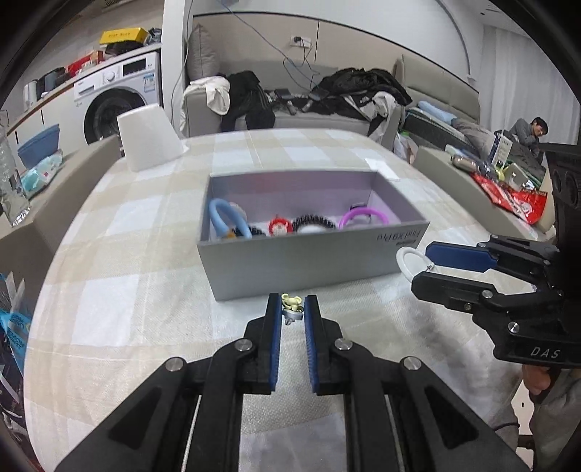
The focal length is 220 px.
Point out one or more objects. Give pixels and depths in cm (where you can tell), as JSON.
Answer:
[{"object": "grey box", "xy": [309, 261], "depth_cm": 15.8}, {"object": "person", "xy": [534, 131]}, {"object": "small yellow-green charm", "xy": [291, 302], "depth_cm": 12.7}]

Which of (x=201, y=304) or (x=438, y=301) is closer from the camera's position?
(x=438, y=301)

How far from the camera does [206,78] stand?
87.4 centimetres

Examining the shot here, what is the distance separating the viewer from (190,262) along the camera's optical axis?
199mm

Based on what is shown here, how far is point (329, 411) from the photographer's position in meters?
0.116

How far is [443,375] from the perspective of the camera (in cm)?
12.8

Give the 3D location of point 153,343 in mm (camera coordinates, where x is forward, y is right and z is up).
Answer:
(137, -105, -73)

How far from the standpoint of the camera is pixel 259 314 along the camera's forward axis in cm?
16.7

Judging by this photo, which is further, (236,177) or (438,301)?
(236,177)

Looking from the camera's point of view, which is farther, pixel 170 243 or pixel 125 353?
pixel 170 243

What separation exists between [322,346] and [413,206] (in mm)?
161

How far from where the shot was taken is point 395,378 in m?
0.064

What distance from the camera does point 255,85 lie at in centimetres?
109.3

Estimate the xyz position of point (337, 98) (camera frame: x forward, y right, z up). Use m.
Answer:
(1.194, 0.302, 0.963)

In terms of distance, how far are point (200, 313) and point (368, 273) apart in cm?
14.7

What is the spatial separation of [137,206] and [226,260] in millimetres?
228

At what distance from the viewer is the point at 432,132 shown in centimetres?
147.3

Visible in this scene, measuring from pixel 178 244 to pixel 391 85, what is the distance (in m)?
1.638
